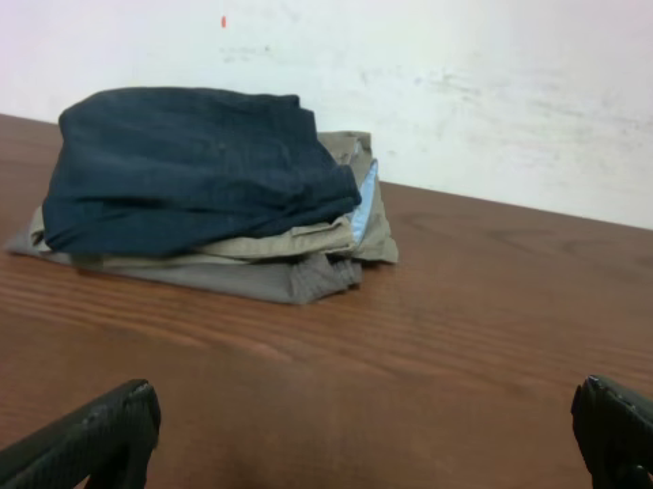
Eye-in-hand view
Of pixel (233,458) and the white wall at (542,95), which is a longer way from the camera?
Given pixel (233,458) and the white wall at (542,95), the farther one from the lens is the white wall at (542,95).
which of pixel (95,231) and pixel (570,277) does the camera see from farther away
From the camera's viewpoint, the farther of pixel (95,231) and pixel (570,277) is pixel (570,277).
By how much does the camera's distance to pixel (569,188) exceed its distance to pixel (240,277)?
Relative to pixel (240,277), pixel (569,188) is further back by 209 millimeters.
Length of the straight line joining the white wall at (542,95) and pixel (569,188)?
The white wall at (542,95) and pixel (569,188) are 139 millimeters apart.
Let me check the distance from pixel (240,277) to pixel (570,277).
The real-world distance between pixel (240,277) and pixel (570,277) is approximately 351 millimeters.
Does the gap between the lens and pixel (74,398) exceed 600 millimeters? Answer yes or no.
no
